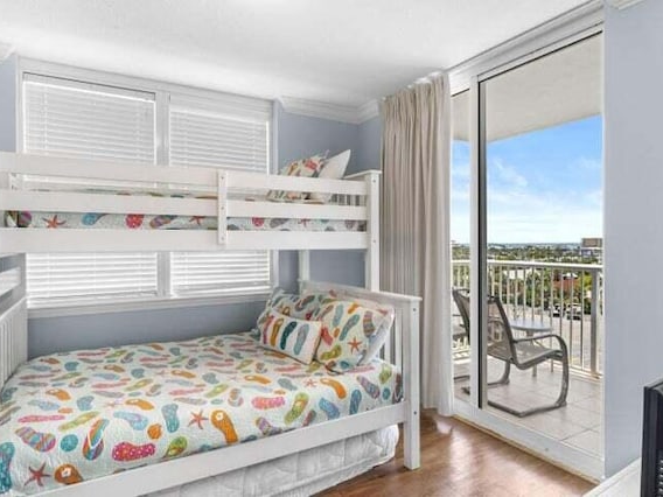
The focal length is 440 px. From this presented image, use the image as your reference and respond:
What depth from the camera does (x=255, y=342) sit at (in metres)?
2.88

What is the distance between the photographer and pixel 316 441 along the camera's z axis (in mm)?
2013

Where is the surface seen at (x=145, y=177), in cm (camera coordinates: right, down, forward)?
(-90, -34, 211)

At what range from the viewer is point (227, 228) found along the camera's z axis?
2.25 m

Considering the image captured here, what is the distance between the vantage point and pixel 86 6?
2.11 metres

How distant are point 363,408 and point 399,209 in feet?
5.16

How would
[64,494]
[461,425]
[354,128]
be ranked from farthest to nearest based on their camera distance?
[354,128] > [461,425] > [64,494]

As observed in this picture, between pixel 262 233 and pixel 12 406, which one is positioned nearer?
pixel 12 406

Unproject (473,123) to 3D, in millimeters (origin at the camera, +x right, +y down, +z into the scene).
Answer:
(923, -817, 2822)

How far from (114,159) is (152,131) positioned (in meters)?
0.32

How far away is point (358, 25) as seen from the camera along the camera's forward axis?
7.48 feet

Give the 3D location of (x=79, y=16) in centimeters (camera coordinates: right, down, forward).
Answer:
(-126, -116, 221)

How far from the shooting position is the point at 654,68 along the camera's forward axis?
1.82m

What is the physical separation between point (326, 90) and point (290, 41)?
84cm

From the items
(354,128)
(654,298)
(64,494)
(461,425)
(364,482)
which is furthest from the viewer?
(354,128)

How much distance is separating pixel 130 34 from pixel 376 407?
94.2 inches

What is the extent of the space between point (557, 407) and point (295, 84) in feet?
9.31

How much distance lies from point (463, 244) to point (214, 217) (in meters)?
1.84

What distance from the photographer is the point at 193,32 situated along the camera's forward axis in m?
2.37

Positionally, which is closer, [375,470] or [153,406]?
[153,406]

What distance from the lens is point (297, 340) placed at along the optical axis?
97.3 inches

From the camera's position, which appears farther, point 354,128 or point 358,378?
point 354,128

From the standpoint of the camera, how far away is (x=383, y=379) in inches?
88.3
